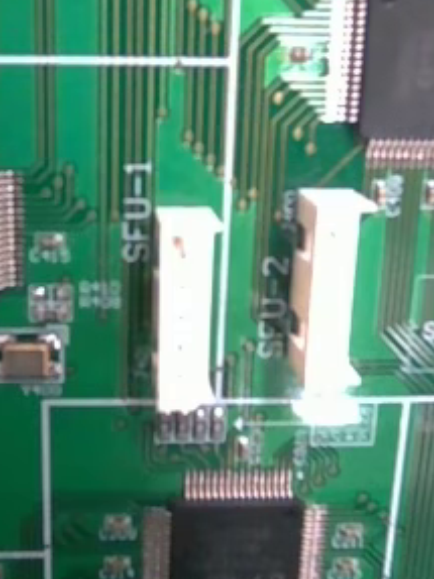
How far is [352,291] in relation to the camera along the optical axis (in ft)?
0.177

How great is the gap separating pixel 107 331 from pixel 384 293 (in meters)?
0.019

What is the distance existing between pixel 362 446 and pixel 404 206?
0.018 meters

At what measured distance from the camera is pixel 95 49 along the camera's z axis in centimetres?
4.8

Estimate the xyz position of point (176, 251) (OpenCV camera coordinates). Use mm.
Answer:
(-3, -2, 50)

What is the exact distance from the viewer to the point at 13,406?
5.5cm

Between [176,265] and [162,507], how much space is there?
2.0 centimetres

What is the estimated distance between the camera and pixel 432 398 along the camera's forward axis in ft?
0.196

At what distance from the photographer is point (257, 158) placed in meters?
0.052

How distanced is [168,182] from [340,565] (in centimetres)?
3.3

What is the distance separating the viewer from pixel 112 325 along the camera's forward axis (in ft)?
0.178

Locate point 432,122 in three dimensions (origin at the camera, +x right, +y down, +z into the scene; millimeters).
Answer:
(14, -11, 53)

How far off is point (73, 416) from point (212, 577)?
17 mm

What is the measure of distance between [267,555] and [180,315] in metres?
0.022

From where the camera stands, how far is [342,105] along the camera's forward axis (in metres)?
0.052

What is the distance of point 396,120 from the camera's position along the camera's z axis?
2.06 inches

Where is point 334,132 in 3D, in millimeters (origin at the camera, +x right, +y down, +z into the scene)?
(7, -10, 52)

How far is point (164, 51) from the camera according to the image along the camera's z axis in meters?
0.049
